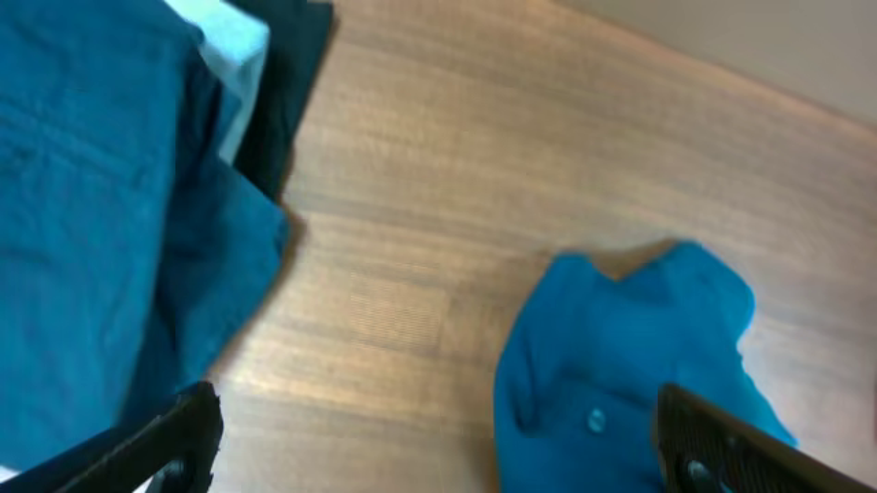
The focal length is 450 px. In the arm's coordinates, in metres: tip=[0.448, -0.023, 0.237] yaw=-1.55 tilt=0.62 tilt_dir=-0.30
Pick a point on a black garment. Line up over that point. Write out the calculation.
Black garment: at (287, 82)
Going straight down, the gripper lands at: (366, 332)
Offset right in the picture ≈ -0.065 m
Offset up in the picture ≈ 0.183 m
Picture right, in the arm's axes = (cos(yaw), sin(yaw)) = (cos(-1.55), sin(-1.55)) = (0.021, -1.000)
Picture up, in the arm's axes = (-sin(yaw), cos(yaw)) = (1.000, 0.021)
Move = offset right · picture right + offset up · picture up = -0.065 · (0.021, -1.000) + 0.183 · (1.000, 0.021) = (0.182, 0.069) m
Target = tip + move = (0.448, -0.023) + (0.182, 0.069) = (0.630, 0.046) m
Length of the move = √(0.182² + 0.069²) = 0.195 m
Lined up before the move (within 0.02 m)? 0.195 ≥ 0.02, so no
